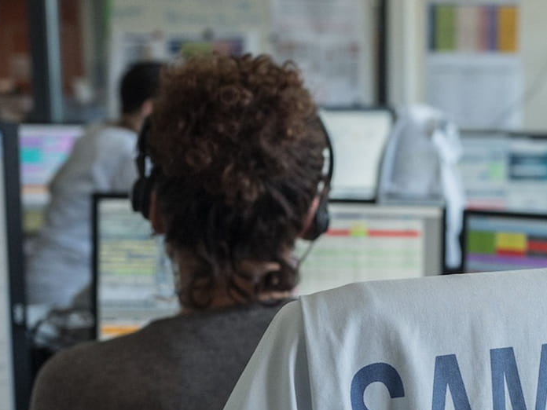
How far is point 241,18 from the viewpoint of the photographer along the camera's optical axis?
404 cm

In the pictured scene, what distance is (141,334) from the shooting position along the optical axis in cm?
102

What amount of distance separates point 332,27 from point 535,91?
3.23ft

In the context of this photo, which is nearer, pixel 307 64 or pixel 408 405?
pixel 408 405

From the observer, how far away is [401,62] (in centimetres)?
397

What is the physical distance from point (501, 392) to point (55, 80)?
149 inches

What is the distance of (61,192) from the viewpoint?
112 inches

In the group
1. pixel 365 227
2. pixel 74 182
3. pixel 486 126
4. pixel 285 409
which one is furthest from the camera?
pixel 486 126

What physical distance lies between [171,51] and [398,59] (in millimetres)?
1047

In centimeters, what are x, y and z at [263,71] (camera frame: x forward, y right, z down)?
(109, -1, -17)

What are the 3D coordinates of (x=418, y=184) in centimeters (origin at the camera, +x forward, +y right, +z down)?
(237, 40, -5)

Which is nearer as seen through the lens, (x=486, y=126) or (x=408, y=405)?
(x=408, y=405)

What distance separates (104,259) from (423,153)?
1103 millimetres

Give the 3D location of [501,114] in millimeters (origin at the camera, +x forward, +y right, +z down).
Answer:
(3961, 1051, -418)

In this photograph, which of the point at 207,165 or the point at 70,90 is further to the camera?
the point at 70,90

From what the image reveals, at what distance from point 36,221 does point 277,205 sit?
117 inches

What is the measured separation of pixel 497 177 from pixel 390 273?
1.87 meters

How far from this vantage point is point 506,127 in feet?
13.0

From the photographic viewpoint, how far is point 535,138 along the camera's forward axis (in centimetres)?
324

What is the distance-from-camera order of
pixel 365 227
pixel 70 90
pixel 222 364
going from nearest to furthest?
pixel 222 364 → pixel 365 227 → pixel 70 90

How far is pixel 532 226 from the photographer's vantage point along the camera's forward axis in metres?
1.44

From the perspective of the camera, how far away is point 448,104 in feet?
13.1

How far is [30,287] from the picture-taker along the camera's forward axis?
275 cm
